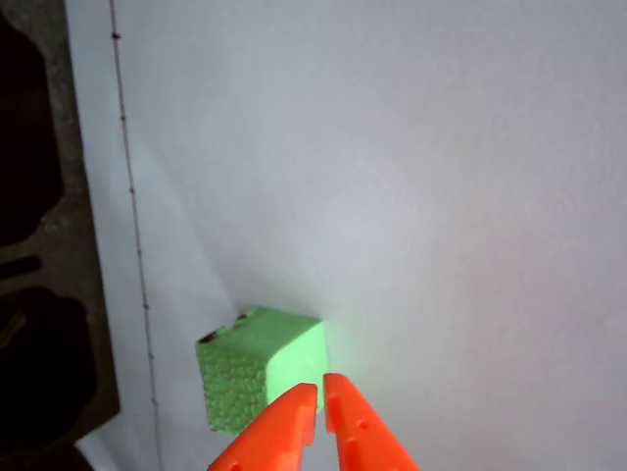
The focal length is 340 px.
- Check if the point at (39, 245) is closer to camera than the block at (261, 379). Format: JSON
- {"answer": false}
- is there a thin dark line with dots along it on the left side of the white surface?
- yes, a thin line with small dots runs down the left side of it.
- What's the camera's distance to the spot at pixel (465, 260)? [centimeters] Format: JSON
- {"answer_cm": 9}
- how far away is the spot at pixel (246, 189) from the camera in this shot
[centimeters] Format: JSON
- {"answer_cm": 12}
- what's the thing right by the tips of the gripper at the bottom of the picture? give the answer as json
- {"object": "green foam block"}
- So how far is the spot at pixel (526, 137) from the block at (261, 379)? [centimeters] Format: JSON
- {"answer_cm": 9}
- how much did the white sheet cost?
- i can't tell what it cost from a photo.
